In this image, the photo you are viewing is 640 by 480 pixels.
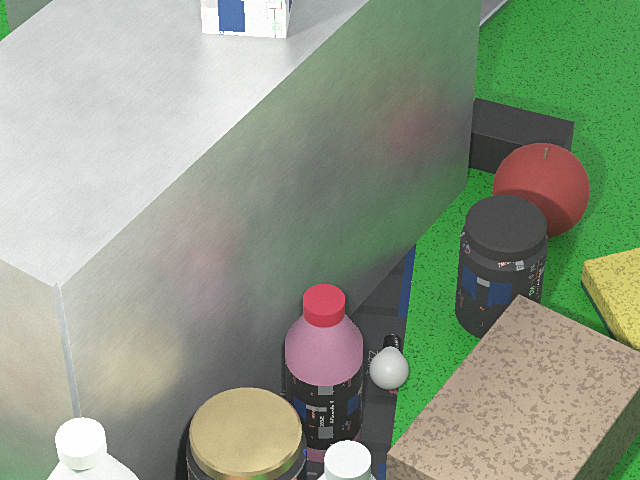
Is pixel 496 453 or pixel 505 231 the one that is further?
pixel 505 231

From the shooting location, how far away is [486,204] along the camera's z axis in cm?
134.1

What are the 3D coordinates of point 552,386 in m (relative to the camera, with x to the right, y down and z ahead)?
(0.170, 0.107, 1.255)

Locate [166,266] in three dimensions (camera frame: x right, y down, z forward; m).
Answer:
(-0.098, 0.017, 1.103)

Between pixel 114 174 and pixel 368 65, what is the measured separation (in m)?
0.247

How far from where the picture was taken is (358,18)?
46.89 inches

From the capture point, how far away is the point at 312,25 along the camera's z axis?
1.173m

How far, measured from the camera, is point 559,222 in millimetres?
1426

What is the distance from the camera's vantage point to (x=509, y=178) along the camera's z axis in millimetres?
1428

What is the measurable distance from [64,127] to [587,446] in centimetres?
43.1

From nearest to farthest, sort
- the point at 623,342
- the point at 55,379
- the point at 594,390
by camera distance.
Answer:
1. the point at 55,379
2. the point at 594,390
3. the point at 623,342

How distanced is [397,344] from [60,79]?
1.224 ft

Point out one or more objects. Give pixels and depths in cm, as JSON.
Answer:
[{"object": "jar", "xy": [499, 260], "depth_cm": 131.5}]

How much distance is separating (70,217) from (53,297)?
0.192 feet

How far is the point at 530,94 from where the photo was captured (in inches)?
62.94

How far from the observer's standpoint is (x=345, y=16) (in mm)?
1180

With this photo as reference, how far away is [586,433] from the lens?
4.019ft

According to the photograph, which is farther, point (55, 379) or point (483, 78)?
point (483, 78)
